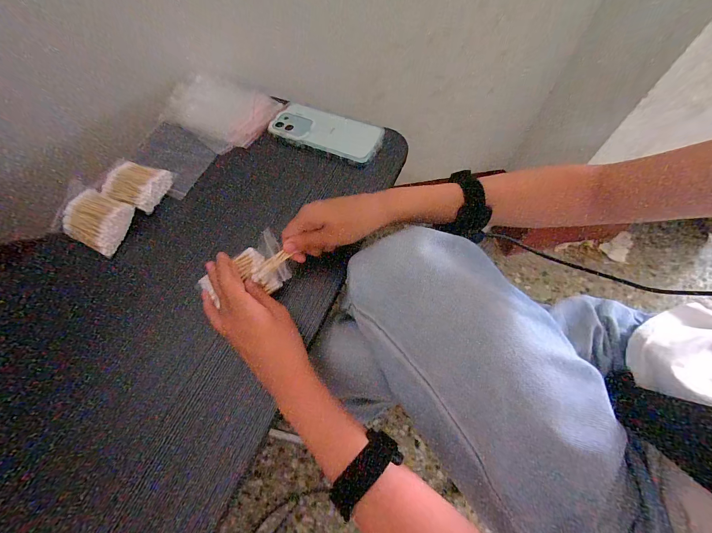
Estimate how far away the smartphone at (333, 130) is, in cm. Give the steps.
Opposite edges: (273, 118), (378, 148)
Physical size parallel to the image plane ≈ 16.2 cm
Apparent size = √((378 - 273)² + (148 - 118)²) = 109 px
Focal length ≈ 300 px
Distance = focal length × physical size / apparent size = 300 × 16.2 / 109 = 44.6 cm
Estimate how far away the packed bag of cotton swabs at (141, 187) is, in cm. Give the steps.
Opposite edges: (109, 171), (165, 195)
Physical size parallel to the image plane ≈ 8.0 cm
Apparent size = √((165 - 109)² + (195 - 171)²) = 61 px
Distance = focal length × physical size / apparent size = 300 × 8.0 / 61 = 39.3 cm
